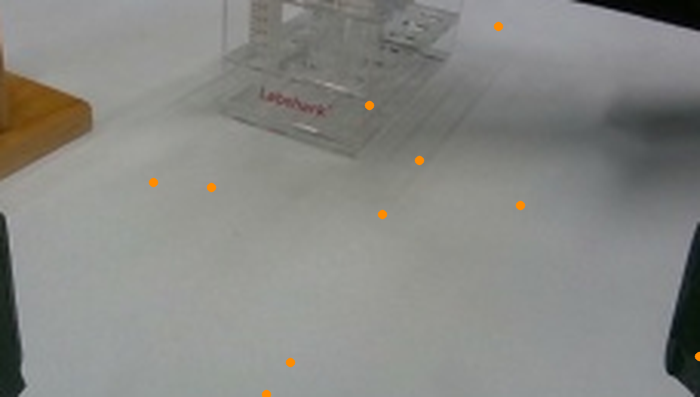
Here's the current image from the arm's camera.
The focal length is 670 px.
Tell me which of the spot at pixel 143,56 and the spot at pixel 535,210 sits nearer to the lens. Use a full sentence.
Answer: Of the spot at pixel 143,56 and the spot at pixel 535,210, the one in front from the camera's view is the spot at pixel 535,210.
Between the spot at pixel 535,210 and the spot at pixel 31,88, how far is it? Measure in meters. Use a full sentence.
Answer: The distance separating the spot at pixel 31,88 and the spot at pixel 535,210 is roughly 0.250 m.
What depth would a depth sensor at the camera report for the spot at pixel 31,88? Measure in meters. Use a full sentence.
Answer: The camera's distance to the spot at pixel 31,88 comes out to 0.320 m.
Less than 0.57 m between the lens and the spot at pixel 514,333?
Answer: yes
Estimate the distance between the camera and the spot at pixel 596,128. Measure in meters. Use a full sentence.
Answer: The spot at pixel 596,128 has a depth from the camera of 0.397 m.
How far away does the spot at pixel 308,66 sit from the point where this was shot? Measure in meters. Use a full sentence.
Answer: In this image, the depth of the spot at pixel 308,66 is roughly 0.324 m.
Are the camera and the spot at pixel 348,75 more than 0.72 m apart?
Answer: no
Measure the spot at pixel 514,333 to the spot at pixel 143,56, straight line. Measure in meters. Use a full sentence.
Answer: The direct distance between the spot at pixel 514,333 and the spot at pixel 143,56 works out to 0.281 m.
